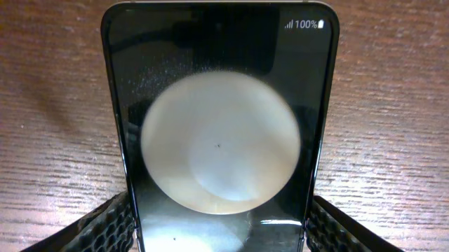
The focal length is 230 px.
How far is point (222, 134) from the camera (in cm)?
7.4
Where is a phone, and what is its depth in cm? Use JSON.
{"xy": [264, 41], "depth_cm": 6.8}
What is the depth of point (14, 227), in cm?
10.2
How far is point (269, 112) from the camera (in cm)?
7.3
